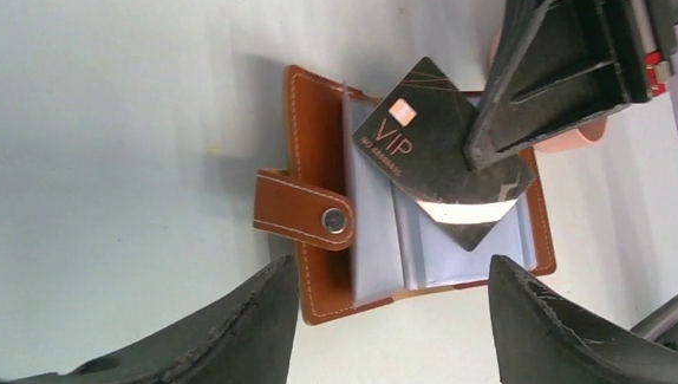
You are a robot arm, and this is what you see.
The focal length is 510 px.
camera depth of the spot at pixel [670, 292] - 50 cm.
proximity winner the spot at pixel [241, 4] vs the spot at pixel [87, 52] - The spot at pixel [87, 52].
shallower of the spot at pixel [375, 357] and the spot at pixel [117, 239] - The spot at pixel [117, 239].
